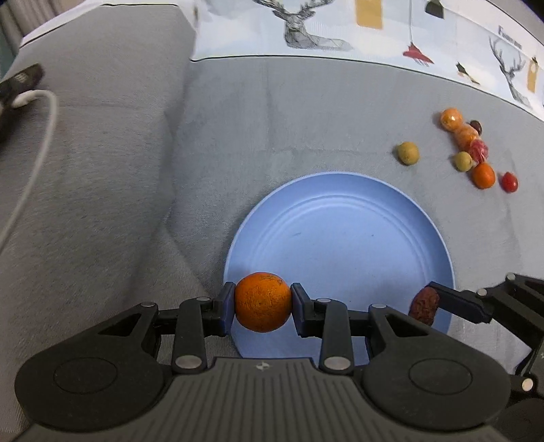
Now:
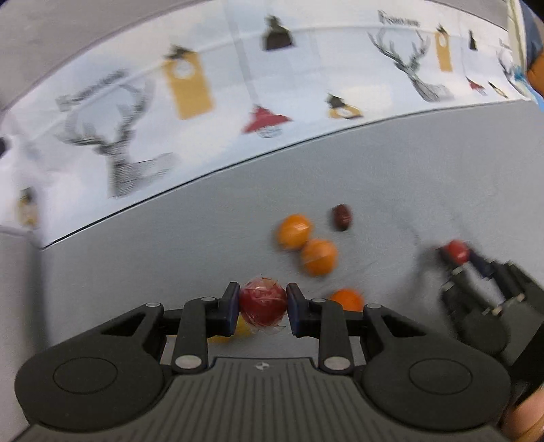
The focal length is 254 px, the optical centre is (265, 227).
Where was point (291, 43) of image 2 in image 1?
[442, 16]
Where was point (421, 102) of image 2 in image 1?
[513, 99]
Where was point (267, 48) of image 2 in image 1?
[426, 9]
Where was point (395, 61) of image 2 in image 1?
[500, 64]
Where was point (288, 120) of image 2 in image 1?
[432, 62]
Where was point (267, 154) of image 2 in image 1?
[421, 73]
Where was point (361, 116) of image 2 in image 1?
[478, 84]
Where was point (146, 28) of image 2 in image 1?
out of view
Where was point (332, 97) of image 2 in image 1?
[459, 64]
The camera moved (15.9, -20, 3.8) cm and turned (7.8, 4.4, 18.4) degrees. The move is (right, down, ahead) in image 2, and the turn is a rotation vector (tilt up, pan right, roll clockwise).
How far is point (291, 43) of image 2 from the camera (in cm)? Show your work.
In image 1: (442, 16)
Lens distortion: too large to triangulate
Depth ≈ 34.7 cm
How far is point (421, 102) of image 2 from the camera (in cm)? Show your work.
In image 1: (513, 99)
Lens distortion: too large to triangulate
Depth ≈ 39.0 cm
